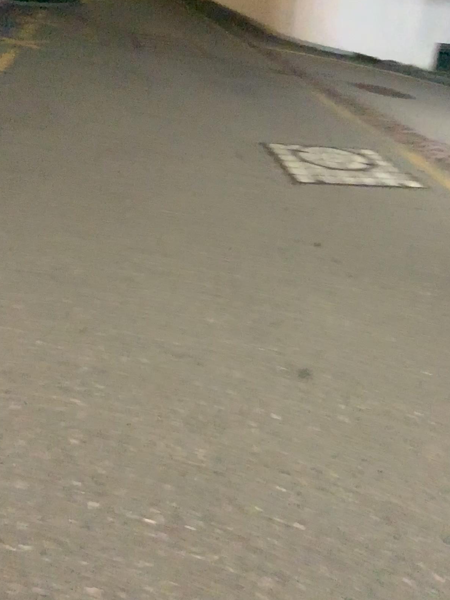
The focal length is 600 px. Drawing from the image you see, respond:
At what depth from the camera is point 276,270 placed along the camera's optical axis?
3164mm

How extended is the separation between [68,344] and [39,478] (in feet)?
2.22

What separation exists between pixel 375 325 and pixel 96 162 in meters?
2.42

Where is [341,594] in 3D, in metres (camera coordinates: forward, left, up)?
(1.58, -0.30, -0.75)

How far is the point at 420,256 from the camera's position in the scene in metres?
3.59

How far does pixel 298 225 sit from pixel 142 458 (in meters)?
2.22

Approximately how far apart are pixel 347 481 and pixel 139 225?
2010mm

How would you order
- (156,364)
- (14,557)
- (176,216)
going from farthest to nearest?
1. (176,216)
2. (156,364)
3. (14,557)

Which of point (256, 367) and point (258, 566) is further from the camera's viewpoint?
point (256, 367)

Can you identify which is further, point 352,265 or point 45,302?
point 352,265

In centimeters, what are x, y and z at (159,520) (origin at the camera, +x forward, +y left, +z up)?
(169, 18, -61)

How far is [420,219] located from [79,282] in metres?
2.49

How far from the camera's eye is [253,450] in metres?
1.98

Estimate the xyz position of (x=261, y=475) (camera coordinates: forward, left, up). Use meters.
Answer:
(1.89, -0.11, -0.54)

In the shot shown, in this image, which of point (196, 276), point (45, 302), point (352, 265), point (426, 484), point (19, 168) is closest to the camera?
point (426, 484)

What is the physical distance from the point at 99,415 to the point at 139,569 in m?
0.59

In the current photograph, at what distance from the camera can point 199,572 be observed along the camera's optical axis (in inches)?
62.1

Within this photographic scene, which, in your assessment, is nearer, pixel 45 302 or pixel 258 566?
pixel 258 566

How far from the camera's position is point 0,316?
8.03ft

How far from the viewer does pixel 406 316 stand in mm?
2920

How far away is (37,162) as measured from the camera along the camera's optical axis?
13.4ft

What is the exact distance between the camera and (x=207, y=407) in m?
2.14

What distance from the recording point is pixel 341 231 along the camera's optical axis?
377 cm
